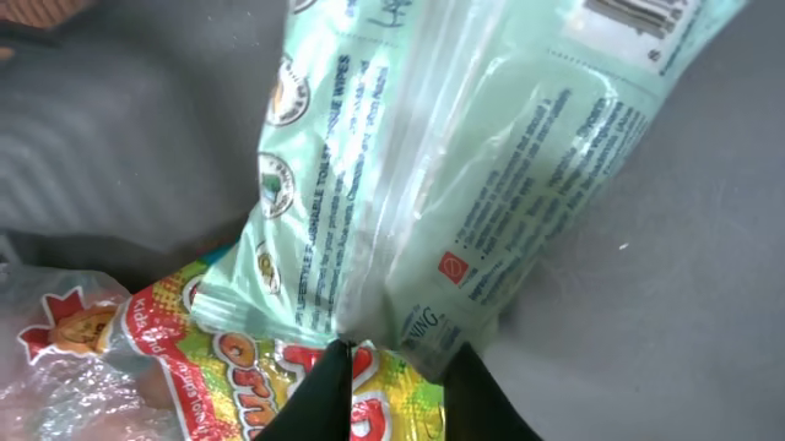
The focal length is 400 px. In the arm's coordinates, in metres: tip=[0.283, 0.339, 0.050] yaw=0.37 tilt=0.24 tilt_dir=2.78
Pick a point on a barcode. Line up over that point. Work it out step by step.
Barcode: at (658, 18)
Where the gripper would land: (406, 309)
Gap right in the image ~ 0.042 m
Gap up in the image ~ 0.072 m
Image right, in the arm's axes = (cos(yaw), sin(yaw)) = (cos(0.37), sin(0.37)) = (0.932, 0.362)
Image up, in the arm's axes = (-sin(yaw), cos(yaw)) = (-0.362, 0.932)
Move = gap right * image right + gap up * image up = 0.042 * (0.932, 0.362) + 0.072 * (-0.362, 0.932) = (0.013, 0.082) m
New position = tip + move = (0.283, 0.339) + (0.013, 0.082) = (0.296, 0.421) m
Length of the move = sqrt(0.013**2 + 0.082**2) = 0.083 m
Lined up to begin with (within 0.02 m)? 0.083 >= 0.02, so no
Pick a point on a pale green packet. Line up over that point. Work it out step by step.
Pale green packet: at (528, 83)
Where the gripper would land: (406, 309)
Gap right in the image ~ 0.023 m
Gap up in the image ~ 0.063 m
Image right, in the arm's axes = (cos(yaw), sin(yaw)) = (cos(0.37), sin(0.37)) = (0.932, 0.362)
Image up, in the arm's axes = (-sin(yaw), cos(yaw)) = (-0.362, 0.932)
Move = gap right * image right + gap up * image up = 0.023 * (0.932, 0.362) + 0.063 * (-0.362, 0.932) = (-0.001, 0.067) m
New position = tip + move = (0.283, 0.339) + (-0.001, 0.067) = (0.282, 0.406) m
Length of the move = sqrt((-0.001)**2 + 0.067**2) = 0.067 m
Lined up to begin with (within 0.02 m)? 0.067 >= 0.02, so no
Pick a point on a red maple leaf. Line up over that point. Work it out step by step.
Red maple leaf: at (61, 306)
Where the gripper would land: (406, 309)
Gap right in the image ~ -0.098 m
Gap up in the image ~ 0.002 m
Image right, in the arm's axes = (cos(yaw), sin(yaw)) = (cos(0.37), sin(0.37)) = (0.932, 0.362)
Image up, in the arm's axes = (-sin(yaw), cos(yaw)) = (-0.362, 0.932)
Move = gap right * image right + gap up * image up = -0.098 * (0.932, 0.362) + 0.002 * (-0.362, 0.932) = (-0.092, -0.034) m
New position = tip + move = (0.283, 0.339) + (-0.092, -0.034) = (0.191, 0.305) m
Length of the move = sqrt((-0.092)**2 + (-0.034)**2) = 0.098 m
Lined up to begin with (within 0.02 m)? 0.098 >= 0.02, so no
